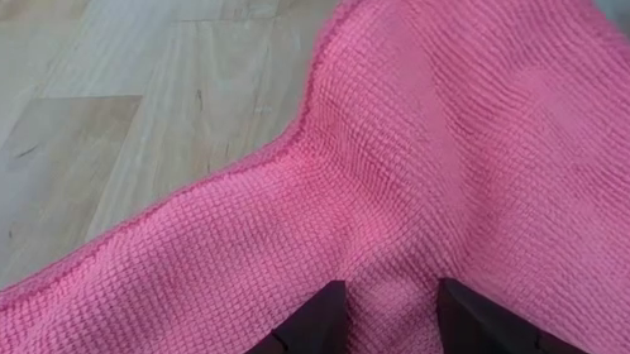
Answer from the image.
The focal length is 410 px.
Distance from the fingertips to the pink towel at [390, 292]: 6 mm.
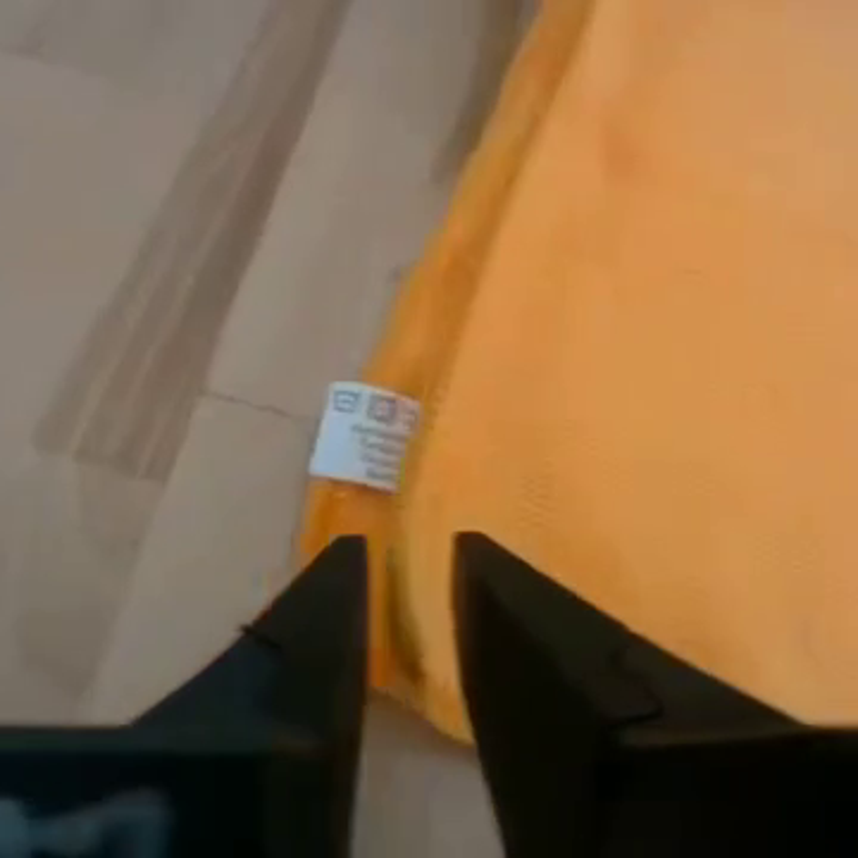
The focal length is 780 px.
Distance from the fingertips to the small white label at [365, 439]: 43 mm.
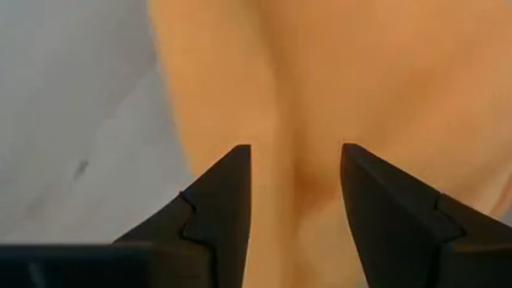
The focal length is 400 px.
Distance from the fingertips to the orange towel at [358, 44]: 53 mm.
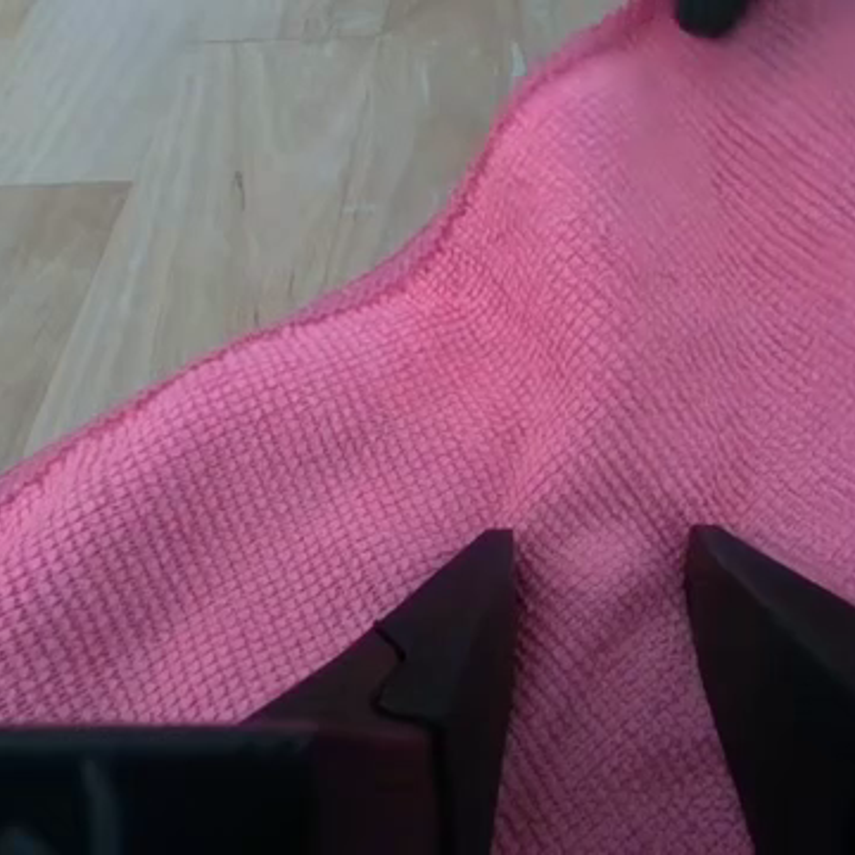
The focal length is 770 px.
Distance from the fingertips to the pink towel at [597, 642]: 12 mm.
